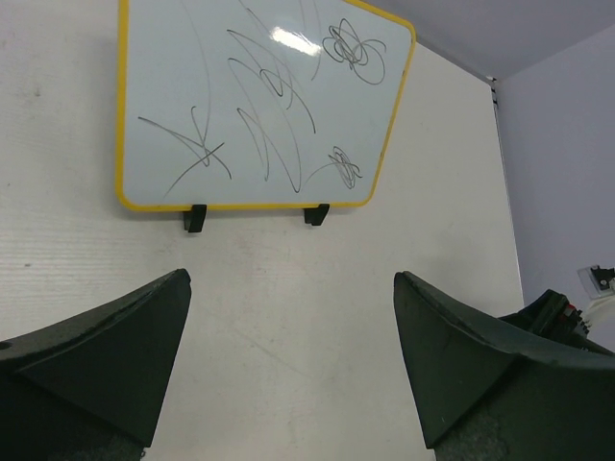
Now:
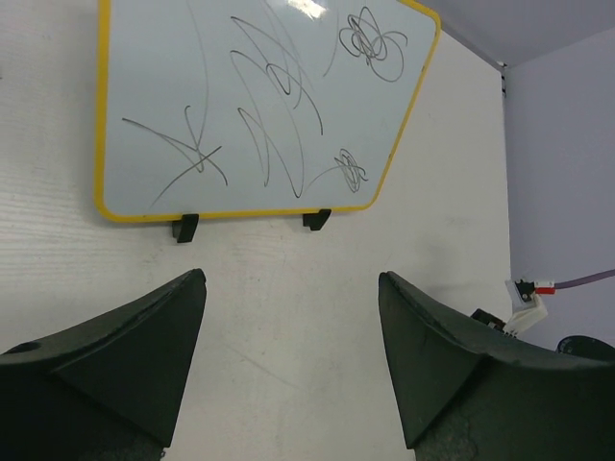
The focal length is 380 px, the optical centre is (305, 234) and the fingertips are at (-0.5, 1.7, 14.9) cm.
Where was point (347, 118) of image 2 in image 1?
[337, 118]
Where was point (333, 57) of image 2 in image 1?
[319, 62]
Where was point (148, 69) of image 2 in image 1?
[159, 75]
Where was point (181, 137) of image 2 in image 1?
[188, 134]
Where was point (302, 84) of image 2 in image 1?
[292, 87]
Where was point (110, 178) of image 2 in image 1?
[128, 169]
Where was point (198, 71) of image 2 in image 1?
[201, 76]
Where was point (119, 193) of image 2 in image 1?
[136, 184]
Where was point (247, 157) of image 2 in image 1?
[248, 152]
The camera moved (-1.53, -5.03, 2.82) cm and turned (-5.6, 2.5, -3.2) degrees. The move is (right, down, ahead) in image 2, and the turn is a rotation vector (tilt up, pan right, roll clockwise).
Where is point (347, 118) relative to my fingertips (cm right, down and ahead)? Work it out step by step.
Match in image 1: (337, 118)
Lens distortion: small
With the camera's turn undone = (337, 118) rotated by (5.6, -2.5, 3.2) degrees = (329, 78)
Parallax in y = 78 - 118 = -40 px
Pixels from centre = 78 - 234 = -156 px
Depth = (focal length × move down - pixels from centre × move ahead) / parallax = (380 × (-5.03) - (-156) × 2.82) / (-40) = (-1911.4 - (-439.92)) / (-40) = -1471.48 / (-40) = 36.8 cm
Right of the camera = (x - centre x) × depth / focal length = (347 - 305) × 36.8 / 380 = 4.1 cm
Down from the camera = (y - centre y) × depth / focal length = (118 - 234) × 36.8 / 380 = -11.2 cm
Offset = (right, down, depth) - fingertips = (4.1, -11.2, 36.8) - (-0.5, 1.7, 14.9) = (4.6, -12.9, 21.9) cm
Between the fingers? no
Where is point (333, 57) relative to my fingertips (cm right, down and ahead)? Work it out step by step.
Match in image 1: (319, 62)
Lens distortion: small
With the camera's turn undone = (319, 62) rotated by (5.6, -2.5, 3.2) degrees = (314, 16)
Parallax in y = 16 - 57 = -41 px
Pixels from centre = 16 - 234 = -218 px
Depth = (focal length × move down - pixels from centre × move ahead) / parallax = (380 × (-5.03) - (-218) × 2.82) / (-41) = (-1911.4 - (-614.76)) / (-41) = -1296.64 / (-41) = 31.6 cm
Right of the camera ≈ 2.4 cm
Down from the camera ≈ -15.0 cm
Offset = (right, down, depth) - fingertips = (2.4, -15.0, 31.6) - (-0.5, 1.7, 14.9) = (2.9, -16.7, 16.7) cm
Between the fingers? no
